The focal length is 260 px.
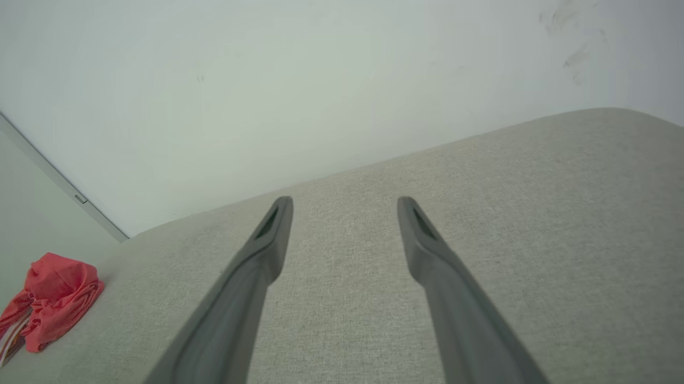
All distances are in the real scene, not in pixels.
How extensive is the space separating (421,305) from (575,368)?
0.103m

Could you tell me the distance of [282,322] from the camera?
0.251 metres

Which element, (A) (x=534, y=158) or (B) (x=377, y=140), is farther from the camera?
(B) (x=377, y=140)

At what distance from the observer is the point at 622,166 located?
0.260m

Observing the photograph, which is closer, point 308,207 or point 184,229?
point 308,207

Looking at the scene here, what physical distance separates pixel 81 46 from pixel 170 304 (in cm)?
67.8

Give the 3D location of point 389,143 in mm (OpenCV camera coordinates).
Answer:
(118, -109, 630)

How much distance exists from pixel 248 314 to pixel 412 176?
342 millimetres

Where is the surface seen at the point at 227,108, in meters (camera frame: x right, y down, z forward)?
(-0.272, -0.194, 0.628)

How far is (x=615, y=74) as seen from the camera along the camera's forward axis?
1.611ft

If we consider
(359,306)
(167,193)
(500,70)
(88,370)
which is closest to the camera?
(359,306)

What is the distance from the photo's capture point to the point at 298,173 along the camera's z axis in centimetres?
70.5

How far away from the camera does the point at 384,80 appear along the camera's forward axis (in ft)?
1.818

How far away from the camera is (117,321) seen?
1.139ft

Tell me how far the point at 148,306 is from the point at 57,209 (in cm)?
78.1

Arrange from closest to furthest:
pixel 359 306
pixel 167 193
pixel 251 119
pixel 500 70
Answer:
pixel 359 306 → pixel 500 70 → pixel 251 119 → pixel 167 193

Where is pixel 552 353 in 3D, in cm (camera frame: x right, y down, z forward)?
(13.9, 10.9, 16.2)

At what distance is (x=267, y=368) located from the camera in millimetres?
220

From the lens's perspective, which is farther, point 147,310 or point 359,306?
point 147,310

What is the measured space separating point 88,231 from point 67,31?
630 mm

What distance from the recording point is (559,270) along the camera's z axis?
200mm

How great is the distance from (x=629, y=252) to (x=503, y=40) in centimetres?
45.6

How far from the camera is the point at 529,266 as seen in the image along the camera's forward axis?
0.690 feet
